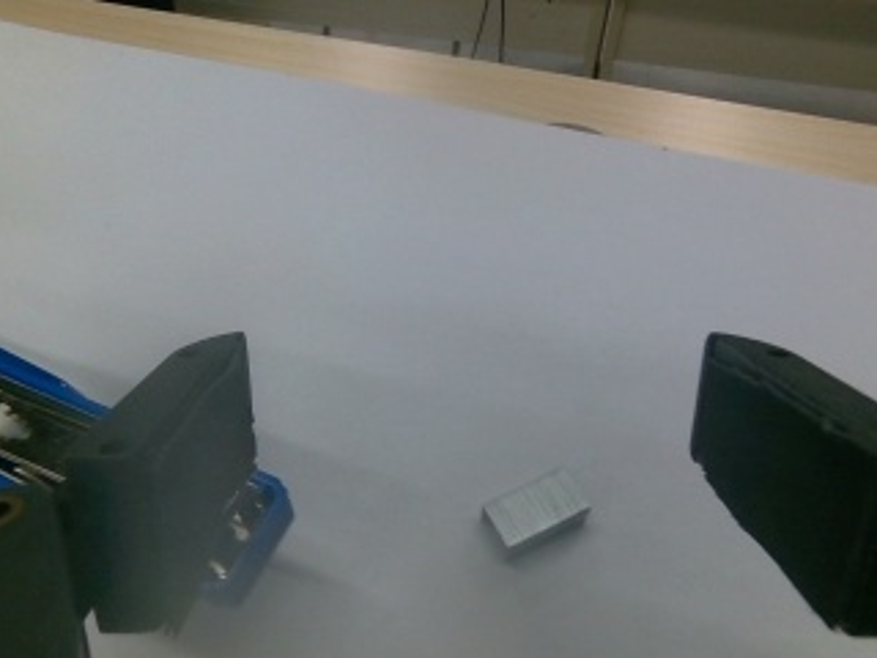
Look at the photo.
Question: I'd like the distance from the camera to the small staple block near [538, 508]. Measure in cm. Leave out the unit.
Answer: 14.9

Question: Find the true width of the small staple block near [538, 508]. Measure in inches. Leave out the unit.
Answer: 0.5

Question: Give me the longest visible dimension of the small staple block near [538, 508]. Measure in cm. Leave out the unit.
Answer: 2.4

